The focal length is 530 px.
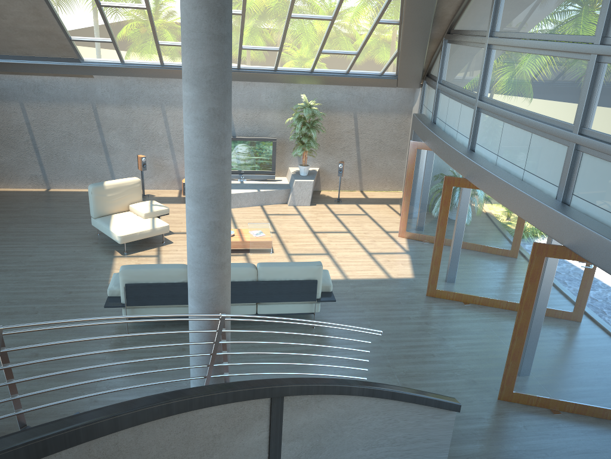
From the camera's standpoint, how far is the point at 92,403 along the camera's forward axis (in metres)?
5.71

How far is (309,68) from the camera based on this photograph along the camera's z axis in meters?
11.0

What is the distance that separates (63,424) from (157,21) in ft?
27.3

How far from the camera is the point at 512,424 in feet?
18.9

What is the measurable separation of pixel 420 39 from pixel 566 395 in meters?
6.57

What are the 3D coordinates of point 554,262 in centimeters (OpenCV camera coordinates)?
(256, 34, 546)

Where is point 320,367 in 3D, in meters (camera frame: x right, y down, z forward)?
(0.19, 1.70, 6.53)

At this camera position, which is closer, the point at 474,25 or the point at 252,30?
the point at 474,25

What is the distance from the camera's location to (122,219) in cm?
968

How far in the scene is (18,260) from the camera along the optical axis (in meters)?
8.80

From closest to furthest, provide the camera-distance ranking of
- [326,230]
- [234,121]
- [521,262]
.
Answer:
[521,262] < [326,230] < [234,121]

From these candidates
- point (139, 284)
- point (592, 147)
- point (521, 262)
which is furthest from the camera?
point (521, 262)

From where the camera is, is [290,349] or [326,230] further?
[326,230]

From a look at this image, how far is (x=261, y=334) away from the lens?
23.4 ft

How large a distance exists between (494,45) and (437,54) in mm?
3166

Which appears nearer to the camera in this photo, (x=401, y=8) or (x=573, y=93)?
(x=573, y=93)

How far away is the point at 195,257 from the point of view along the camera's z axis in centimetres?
449

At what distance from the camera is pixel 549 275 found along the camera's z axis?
551 cm

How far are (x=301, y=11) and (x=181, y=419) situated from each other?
7640 millimetres

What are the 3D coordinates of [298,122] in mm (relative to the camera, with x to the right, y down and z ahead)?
(-167, -2386, 11855)

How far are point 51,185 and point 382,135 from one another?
801 cm

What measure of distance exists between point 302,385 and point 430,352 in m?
3.93

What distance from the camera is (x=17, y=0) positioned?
27.4 feet
